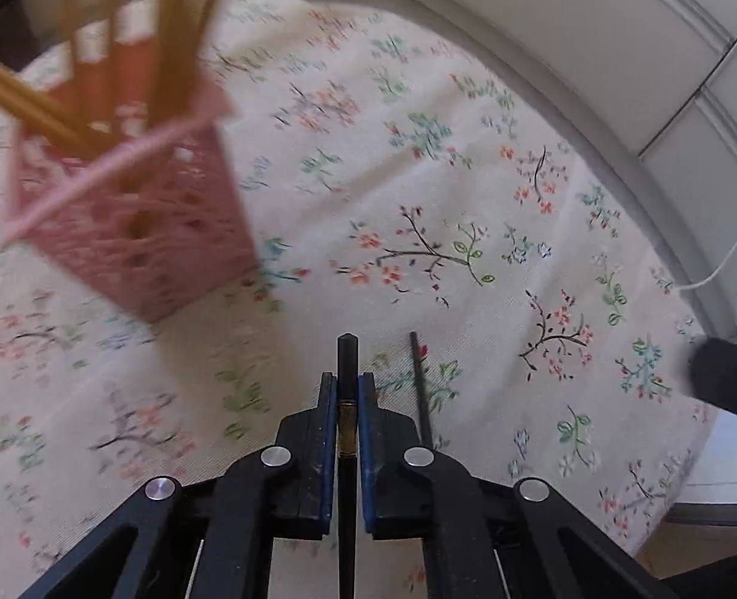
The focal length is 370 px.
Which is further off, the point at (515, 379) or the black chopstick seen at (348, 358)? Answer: The point at (515, 379)
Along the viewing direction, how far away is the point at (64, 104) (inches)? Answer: 3.4 inches
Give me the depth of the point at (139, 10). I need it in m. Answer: 0.236 metres
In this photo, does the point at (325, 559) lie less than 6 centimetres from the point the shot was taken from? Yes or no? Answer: No
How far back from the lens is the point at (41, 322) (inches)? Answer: 5.7 inches
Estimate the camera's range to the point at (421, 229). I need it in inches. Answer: 7.5 inches
